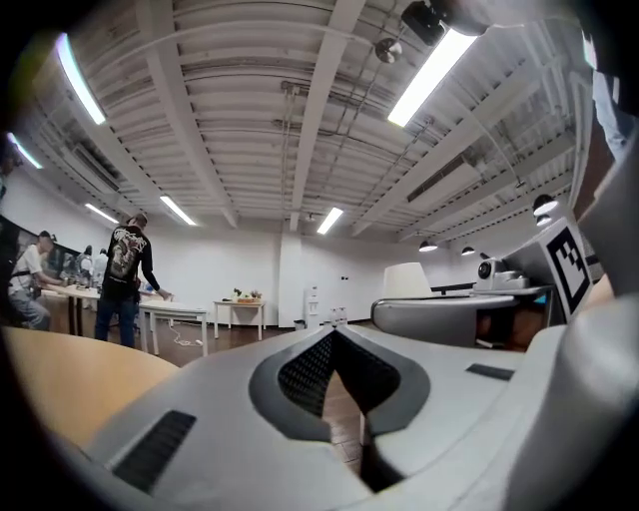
Less than 80 cm between the lens and the lamp at column 407, row 279?
A) No B) Yes
-> B
Less than 200 cm between the lens and the point at column 427, row 256?
A) Yes B) No
-> B
Less than 200 cm between the lens and the point at column 334, row 281?
A) No B) Yes
-> A
Less than 90 cm between the lens and the point at column 212, row 197?
A) No B) Yes
-> A
Less than 70 cm between the lens and the point at column 452, row 157?
A) No B) Yes
-> A
Less than 150 cm between the lens and the point at column 275, row 255?
A) Yes B) No
-> B
Could you tell me how far apart the lamp at column 407, row 279 and the point at column 275, row 255 really are?
A) 182 cm B) 350 cm
-> B
Could you work out the distance between the point at column 219, row 248 and the point at column 212, row 197?
A) 225 cm B) 89 cm C) 56 cm D) 142 cm
-> D
